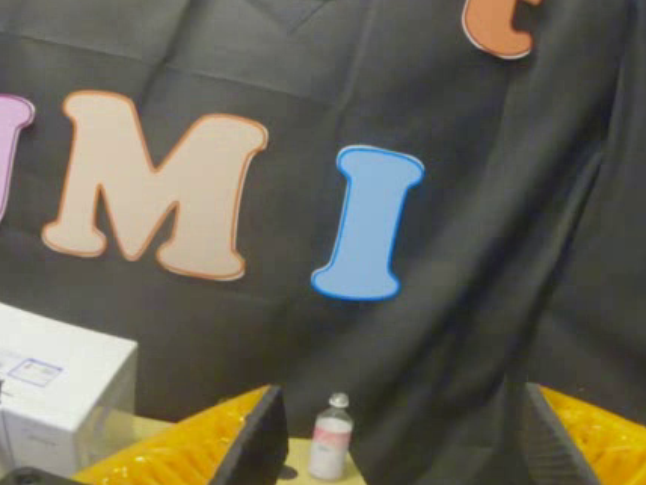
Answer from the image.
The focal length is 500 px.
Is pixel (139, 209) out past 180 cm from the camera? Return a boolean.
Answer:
False
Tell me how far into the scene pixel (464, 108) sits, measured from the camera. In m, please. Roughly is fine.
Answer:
About 0.90 m
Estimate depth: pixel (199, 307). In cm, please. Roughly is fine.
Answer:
About 86 cm
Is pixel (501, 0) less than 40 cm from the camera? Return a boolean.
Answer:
False
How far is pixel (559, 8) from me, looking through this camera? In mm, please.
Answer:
About 880 mm
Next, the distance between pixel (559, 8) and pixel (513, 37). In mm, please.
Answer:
About 169 mm
